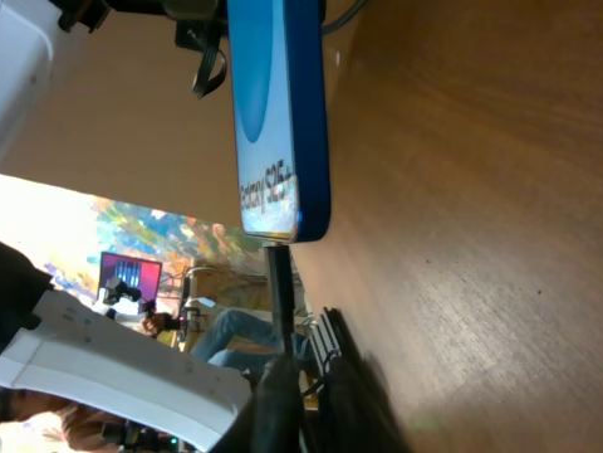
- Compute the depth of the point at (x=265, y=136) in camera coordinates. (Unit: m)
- Somewhere near 0.097 metres.
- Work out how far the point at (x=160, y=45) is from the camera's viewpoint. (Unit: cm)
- Its depth is about 73.6 centimetres.
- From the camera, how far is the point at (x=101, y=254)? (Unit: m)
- I'd estimate 2.574 metres.
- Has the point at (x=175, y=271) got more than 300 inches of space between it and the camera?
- no
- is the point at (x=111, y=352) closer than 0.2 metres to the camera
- no
